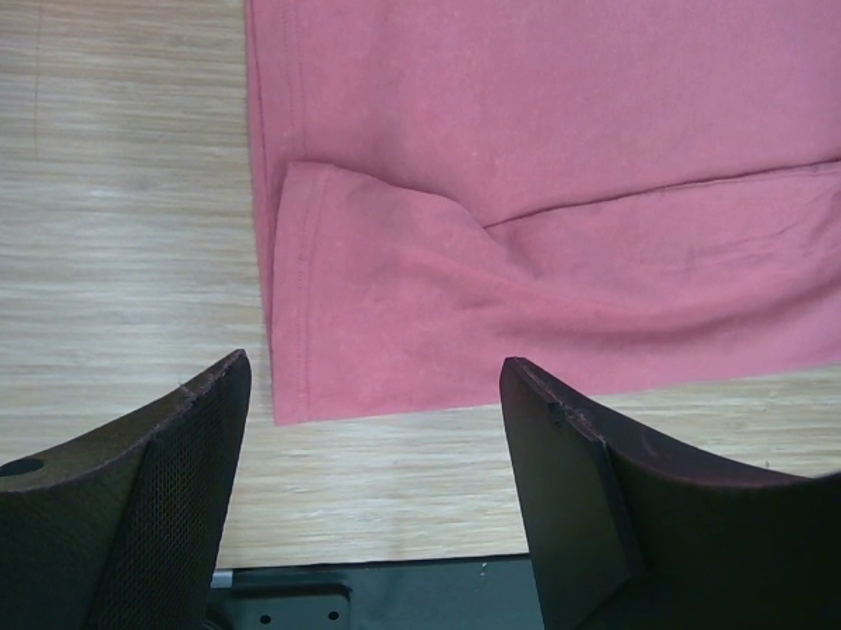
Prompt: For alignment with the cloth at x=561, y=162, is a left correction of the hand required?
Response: nope

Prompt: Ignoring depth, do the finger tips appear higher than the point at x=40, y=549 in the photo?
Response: yep

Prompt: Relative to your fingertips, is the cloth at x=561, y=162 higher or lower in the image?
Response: higher

